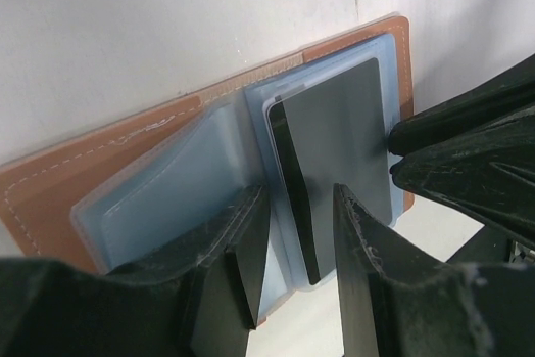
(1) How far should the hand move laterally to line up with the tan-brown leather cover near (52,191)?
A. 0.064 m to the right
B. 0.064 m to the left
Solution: B
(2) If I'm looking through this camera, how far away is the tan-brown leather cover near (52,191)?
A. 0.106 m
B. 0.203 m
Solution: A
